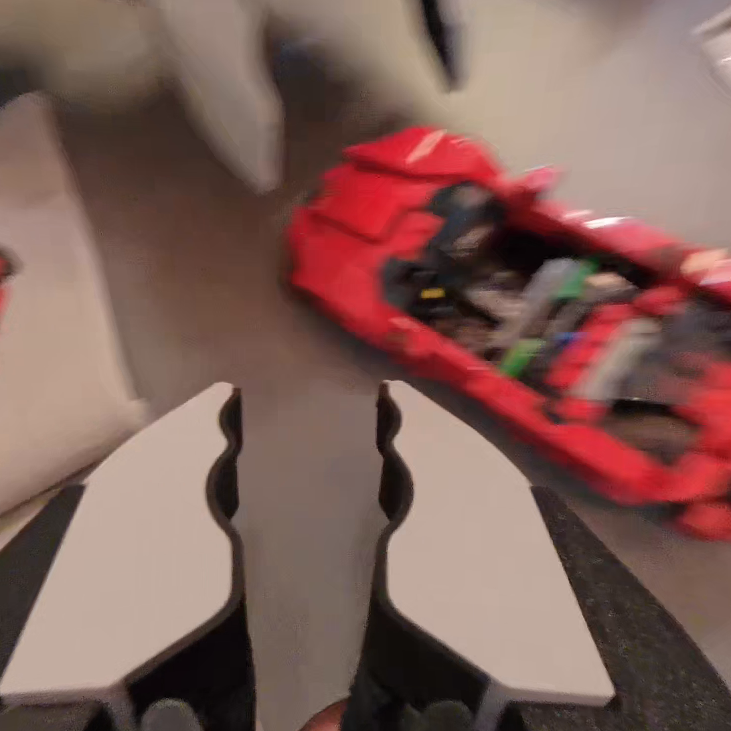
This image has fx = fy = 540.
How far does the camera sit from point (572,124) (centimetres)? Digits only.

21

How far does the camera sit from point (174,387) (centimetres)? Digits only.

21

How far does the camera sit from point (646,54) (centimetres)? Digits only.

21

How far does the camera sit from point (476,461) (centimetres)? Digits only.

10

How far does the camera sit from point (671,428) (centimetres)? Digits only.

15

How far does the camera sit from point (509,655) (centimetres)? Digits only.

6

